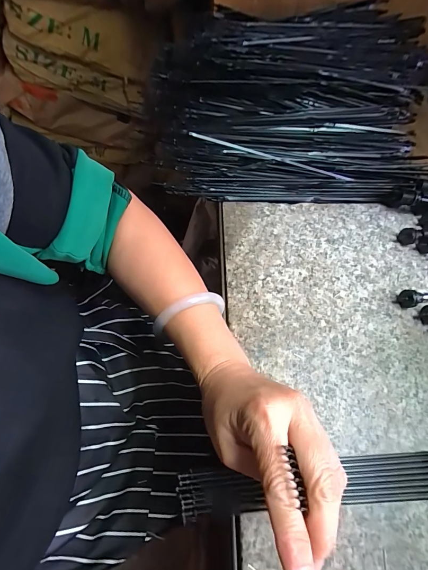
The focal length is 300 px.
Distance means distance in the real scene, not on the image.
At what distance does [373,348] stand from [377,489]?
4.99 inches

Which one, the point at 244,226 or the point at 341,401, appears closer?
the point at 341,401

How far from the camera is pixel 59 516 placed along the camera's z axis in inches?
10.02

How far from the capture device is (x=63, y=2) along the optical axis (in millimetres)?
885

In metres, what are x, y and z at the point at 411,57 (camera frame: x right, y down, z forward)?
(0.266, -0.303, 0.446)

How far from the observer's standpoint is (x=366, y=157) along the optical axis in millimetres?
417

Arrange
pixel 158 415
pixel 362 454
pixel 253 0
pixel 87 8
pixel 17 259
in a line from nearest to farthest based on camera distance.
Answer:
1. pixel 17 259
2. pixel 362 454
3. pixel 158 415
4. pixel 253 0
5. pixel 87 8

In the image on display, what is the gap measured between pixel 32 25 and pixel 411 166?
1.14m

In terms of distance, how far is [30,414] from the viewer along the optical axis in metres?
0.22

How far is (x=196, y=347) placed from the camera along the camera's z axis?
23.4 cm

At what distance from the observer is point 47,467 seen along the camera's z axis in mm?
234

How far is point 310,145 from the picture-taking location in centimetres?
43.0

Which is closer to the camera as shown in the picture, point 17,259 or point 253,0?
point 17,259

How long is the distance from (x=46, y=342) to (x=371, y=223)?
389 millimetres

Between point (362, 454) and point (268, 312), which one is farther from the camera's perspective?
point (268, 312)

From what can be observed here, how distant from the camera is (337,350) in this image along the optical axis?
0.985ft

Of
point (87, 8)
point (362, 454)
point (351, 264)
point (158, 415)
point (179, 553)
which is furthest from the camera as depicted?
point (87, 8)

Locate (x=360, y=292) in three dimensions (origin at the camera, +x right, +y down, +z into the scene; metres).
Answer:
(0.161, 0.012, 0.335)

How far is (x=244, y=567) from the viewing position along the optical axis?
209mm

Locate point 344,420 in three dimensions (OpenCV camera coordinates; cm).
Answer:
(11.9, 12.7, 26.7)

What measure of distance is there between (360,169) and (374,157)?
0.03 metres

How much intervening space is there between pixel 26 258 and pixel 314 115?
16.11 inches

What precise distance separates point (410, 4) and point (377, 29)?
481 mm
